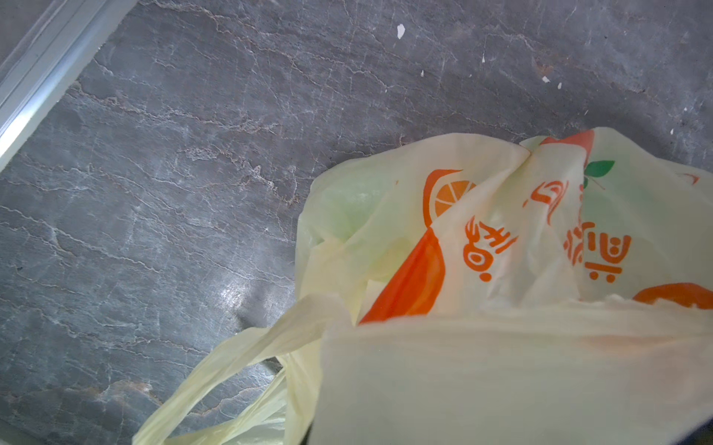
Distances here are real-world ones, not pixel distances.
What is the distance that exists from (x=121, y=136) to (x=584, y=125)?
36.5cm

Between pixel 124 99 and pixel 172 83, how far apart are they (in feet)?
0.106

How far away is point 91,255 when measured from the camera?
0.564ft

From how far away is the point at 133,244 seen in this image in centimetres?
17.5

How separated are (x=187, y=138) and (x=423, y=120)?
17.6 centimetres

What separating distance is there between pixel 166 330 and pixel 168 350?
0.014m

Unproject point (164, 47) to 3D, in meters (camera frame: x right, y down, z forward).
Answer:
(-0.133, -0.107, 0.173)

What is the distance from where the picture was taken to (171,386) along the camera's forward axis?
7.14 inches

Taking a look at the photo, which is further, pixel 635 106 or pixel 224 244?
pixel 635 106

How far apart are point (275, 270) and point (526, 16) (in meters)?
0.280

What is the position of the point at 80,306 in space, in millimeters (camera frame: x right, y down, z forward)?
(-190, 61, 172)

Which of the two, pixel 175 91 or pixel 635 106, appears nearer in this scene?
pixel 175 91

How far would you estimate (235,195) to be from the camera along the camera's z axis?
18.2 cm

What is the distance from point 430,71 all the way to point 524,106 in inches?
3.39

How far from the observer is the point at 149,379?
179 mm

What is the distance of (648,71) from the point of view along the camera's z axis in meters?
0.225

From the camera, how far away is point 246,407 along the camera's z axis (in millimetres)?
189

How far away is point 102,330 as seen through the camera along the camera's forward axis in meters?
0.174

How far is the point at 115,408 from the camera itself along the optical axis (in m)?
0.177

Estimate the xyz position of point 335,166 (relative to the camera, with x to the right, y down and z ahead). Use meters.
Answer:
(-0.016, -0.033, 0.191)
